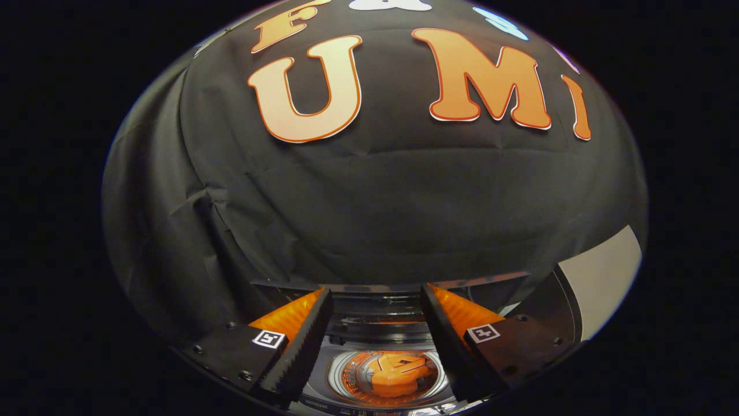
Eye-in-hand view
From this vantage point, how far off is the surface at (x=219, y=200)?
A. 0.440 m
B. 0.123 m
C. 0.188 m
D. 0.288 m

A

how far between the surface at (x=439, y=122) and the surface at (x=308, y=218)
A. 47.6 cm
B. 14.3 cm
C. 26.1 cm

A

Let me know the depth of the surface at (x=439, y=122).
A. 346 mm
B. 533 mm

A

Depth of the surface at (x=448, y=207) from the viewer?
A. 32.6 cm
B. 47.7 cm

B

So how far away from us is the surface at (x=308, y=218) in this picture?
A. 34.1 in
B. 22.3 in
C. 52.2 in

B

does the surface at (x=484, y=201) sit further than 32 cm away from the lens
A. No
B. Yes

B

